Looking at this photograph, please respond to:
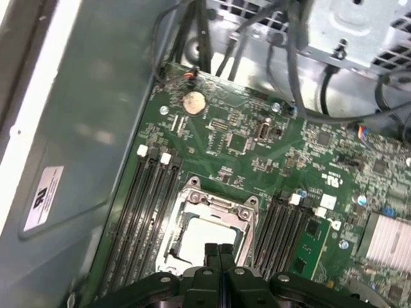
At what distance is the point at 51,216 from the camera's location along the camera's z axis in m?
0.131

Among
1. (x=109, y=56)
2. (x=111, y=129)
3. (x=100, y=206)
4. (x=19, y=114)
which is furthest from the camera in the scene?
(x=100, y=206)

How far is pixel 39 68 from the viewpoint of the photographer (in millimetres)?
80

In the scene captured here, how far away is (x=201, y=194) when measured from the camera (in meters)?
0.223

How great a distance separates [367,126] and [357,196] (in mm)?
68

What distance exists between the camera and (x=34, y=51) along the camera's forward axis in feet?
0.262

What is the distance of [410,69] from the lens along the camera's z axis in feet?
0.735

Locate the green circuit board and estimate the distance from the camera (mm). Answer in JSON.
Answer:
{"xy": [256, 160], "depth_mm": 231}

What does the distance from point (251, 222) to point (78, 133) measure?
16.1 cm

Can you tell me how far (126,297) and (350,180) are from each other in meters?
0.218

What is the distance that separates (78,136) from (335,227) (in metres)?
0.224

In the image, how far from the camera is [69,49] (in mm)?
85

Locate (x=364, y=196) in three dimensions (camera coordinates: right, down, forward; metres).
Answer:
(0.143, 0.035, 0.225)

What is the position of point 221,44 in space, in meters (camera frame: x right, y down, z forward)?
(0.017, -0.110, 0.247)

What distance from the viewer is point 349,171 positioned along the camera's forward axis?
0.764ft

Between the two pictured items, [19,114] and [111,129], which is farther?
[111,129]

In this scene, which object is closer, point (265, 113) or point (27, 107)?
point (27, 107)

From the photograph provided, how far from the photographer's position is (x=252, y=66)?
245 millimetres
